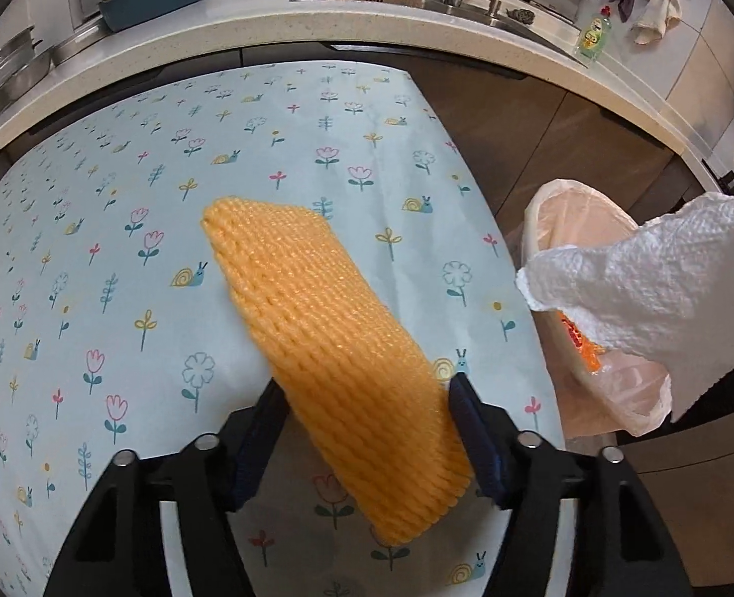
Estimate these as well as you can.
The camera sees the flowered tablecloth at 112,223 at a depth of 15.4 centimeters.
